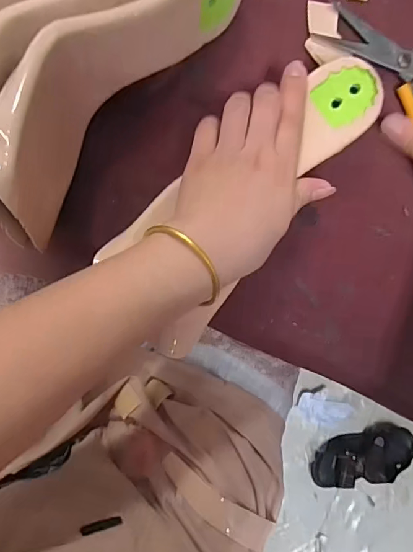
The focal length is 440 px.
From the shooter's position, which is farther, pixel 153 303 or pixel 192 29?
pixel 192 29

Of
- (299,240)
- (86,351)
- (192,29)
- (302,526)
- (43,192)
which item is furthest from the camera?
(302,526)

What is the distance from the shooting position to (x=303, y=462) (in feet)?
3.45

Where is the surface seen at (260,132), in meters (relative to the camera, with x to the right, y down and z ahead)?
(0.036, -0.094, 0.291)

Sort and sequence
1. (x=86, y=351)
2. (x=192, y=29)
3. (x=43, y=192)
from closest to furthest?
(x=86, y=351)
(x=43, y=192)
(x=192, y=29)

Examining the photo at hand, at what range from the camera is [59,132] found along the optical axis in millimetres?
286

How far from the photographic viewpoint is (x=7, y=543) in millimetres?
293

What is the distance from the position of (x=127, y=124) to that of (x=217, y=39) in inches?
3.85

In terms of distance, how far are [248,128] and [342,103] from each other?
0.253 feet

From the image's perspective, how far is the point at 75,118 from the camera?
298mm

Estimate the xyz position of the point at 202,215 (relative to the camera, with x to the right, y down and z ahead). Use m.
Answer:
(-0.003, -0.036, 0.262)

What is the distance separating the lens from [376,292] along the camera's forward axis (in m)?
0.36

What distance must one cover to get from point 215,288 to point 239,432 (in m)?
0.19

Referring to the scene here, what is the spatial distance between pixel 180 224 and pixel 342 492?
3.479ft

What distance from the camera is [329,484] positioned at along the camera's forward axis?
102.3cm

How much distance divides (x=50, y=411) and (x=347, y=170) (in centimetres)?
27.6

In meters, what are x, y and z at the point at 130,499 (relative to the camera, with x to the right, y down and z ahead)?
(-0.061, 0.181, 0.356)

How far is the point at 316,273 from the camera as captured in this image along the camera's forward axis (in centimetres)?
35.2

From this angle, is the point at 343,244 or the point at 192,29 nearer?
the point at 192,29

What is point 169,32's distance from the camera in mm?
298

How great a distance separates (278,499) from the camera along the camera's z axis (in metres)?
0.42

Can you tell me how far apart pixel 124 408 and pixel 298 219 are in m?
0.23

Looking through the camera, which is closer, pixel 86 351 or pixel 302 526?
pixel 86 351
